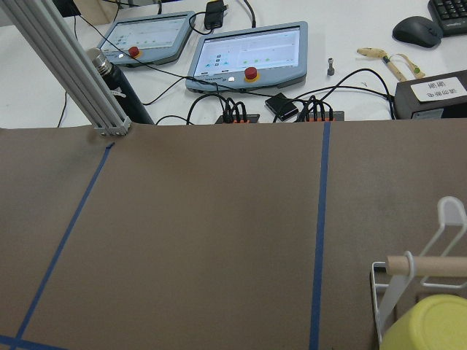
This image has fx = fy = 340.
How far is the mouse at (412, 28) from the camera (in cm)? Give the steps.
Actual span ≈ 10.1 cm
Edge pixels: (396, 25), (442, 36)
Span in the image = √((442 − 396)² + (36 − 25)²) = 47 px
Distance = focal length × actual span / span in the image = 340 × 10.1 / 47 = 73.1 cm
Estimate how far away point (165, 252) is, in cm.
48.7
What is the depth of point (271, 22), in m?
0.956
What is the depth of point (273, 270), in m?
0.436
